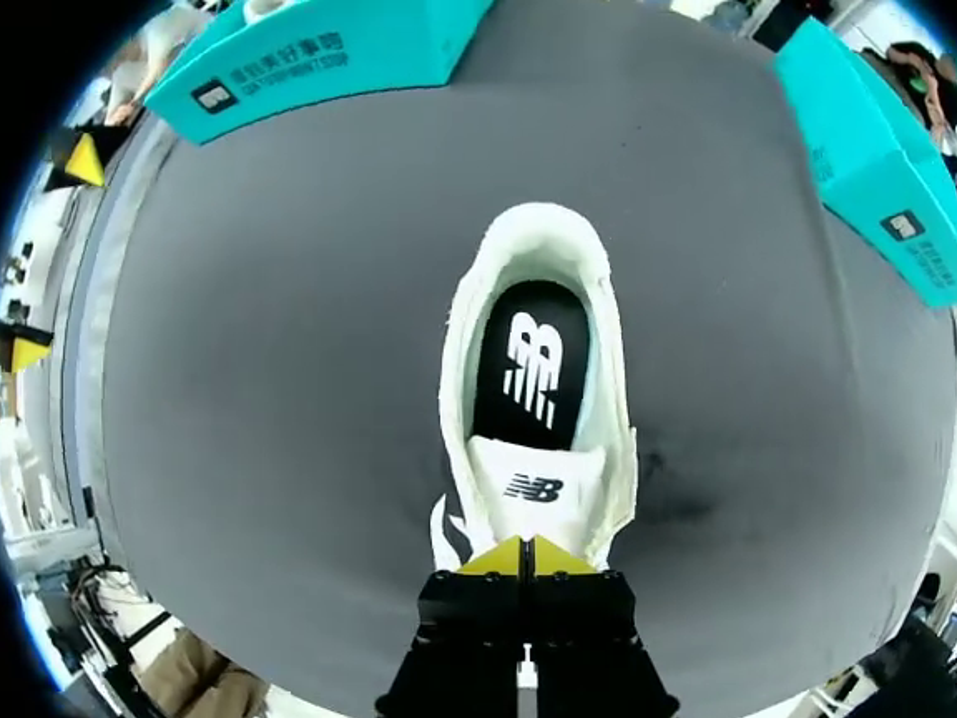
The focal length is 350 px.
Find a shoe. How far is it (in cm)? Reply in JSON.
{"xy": [539, 436], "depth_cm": 19.1}
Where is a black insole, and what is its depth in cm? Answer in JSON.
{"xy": [534, 348], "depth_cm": 18.3}
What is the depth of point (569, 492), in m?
0.126
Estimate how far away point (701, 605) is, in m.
0.251
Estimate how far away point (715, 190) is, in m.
0.227
